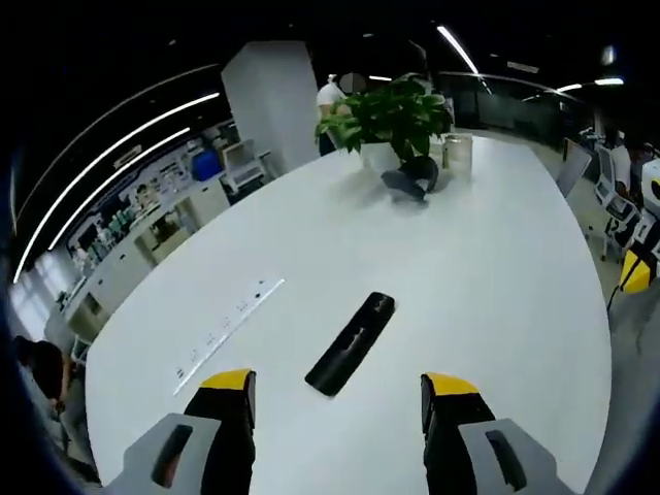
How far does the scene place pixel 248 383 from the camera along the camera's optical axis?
8.4 centimetres

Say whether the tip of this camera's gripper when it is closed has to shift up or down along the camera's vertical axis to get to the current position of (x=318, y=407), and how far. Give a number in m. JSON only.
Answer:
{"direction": "down", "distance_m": 0.107}

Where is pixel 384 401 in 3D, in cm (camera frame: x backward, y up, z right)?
(-19.3, -14.4, 4.5)

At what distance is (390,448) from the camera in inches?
5.97

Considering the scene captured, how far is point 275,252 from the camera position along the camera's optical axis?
1.474 feet

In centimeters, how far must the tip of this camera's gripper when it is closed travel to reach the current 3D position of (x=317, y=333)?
16.2

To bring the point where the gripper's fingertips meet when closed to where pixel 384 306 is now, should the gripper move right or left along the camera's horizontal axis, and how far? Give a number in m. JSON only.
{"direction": "right", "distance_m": 0.058}

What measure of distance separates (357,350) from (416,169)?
46.7cm

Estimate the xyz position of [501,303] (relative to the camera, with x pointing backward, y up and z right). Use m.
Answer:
(-0.235, -0.055, 0.219)

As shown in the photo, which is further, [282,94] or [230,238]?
[282,94]

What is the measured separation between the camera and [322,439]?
17.1 cm

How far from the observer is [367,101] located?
1.482 feet

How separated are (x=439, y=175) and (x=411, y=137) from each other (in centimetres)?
17.1

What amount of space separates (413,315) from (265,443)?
0.242 metres

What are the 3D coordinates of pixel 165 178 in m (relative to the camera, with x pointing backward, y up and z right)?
(-2.520, 1.393, -2.880)

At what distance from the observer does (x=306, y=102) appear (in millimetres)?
2129

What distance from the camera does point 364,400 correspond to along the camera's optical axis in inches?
7.80

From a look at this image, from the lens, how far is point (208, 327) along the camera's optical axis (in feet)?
1.068

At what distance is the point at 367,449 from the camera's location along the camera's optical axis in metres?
0.156

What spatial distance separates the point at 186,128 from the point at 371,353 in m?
5.206

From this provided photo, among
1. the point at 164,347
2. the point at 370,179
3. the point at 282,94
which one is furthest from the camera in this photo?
the point at 282,94

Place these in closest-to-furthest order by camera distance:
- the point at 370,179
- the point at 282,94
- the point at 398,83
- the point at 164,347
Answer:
the point at 164,347 < the point at 398,83 < the point at 370,179 < the point at 282,94

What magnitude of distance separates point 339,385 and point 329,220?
0.370 metres

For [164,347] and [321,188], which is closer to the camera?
[164,347]

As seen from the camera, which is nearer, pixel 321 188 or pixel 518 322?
pixel 518 322

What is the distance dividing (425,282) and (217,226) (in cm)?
69.3

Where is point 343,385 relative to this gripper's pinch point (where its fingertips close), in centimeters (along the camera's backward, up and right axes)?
(-9.3, -8.5, 0.6)
